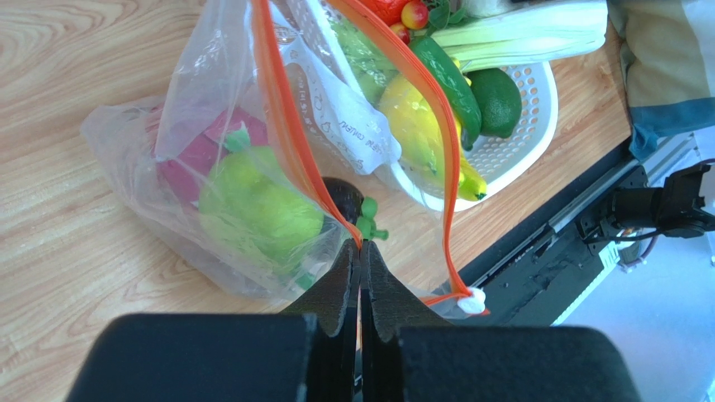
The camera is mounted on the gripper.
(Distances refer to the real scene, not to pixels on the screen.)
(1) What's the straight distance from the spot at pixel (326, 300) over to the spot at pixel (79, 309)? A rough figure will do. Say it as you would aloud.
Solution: Twenty-nine centimetres
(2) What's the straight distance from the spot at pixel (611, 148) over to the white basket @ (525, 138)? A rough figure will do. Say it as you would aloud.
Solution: Twenty-nine centimetres
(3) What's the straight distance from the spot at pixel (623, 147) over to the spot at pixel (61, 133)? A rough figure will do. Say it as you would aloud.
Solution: Seventy-seven centimetres
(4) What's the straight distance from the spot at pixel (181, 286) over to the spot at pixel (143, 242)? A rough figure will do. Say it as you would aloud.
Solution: Five centimetres
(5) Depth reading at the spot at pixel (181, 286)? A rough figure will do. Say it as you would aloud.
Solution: Thirty-one centimetres
